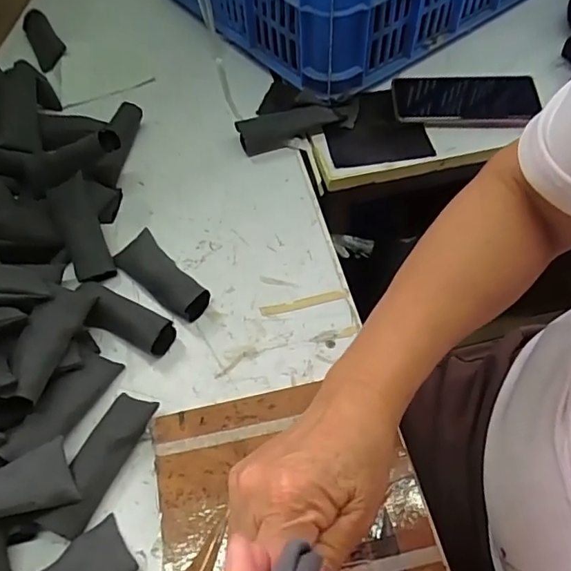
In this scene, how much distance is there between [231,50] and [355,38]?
0.591 feet

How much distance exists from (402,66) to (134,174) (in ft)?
1.078

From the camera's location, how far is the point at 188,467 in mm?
374

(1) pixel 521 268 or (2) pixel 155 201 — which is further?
(2) pixel 155 201

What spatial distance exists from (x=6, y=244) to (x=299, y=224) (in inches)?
10.20

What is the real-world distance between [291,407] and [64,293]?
0.206m

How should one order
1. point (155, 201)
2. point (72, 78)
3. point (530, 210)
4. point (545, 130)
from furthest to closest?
point (72, 78), point (155, 201), point (530, 210), point (545, 130)

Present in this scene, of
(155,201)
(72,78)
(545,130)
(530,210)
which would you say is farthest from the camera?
(72,78)

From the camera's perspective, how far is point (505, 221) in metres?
0.321

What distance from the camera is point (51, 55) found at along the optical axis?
0.661 metres

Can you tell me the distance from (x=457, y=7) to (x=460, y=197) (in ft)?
1.269

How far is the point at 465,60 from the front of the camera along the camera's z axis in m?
0.614

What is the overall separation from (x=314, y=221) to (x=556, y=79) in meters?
0.356

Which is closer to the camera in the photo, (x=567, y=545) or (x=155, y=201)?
(x=567, y=545)

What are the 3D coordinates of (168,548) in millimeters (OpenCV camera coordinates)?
(-77, 174, 342)

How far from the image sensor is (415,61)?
61.7cm

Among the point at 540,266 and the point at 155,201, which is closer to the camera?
the point at 540,266

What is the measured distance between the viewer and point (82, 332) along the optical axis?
436mm

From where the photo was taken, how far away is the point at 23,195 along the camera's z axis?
0.539m

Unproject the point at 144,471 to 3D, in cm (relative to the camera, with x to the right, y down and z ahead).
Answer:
(-10.4, 13.8, 38.4)

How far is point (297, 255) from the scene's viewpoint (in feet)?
1.589

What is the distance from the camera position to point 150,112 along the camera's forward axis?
23.76 inches

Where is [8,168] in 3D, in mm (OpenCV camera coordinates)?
(-278, -118, 526)
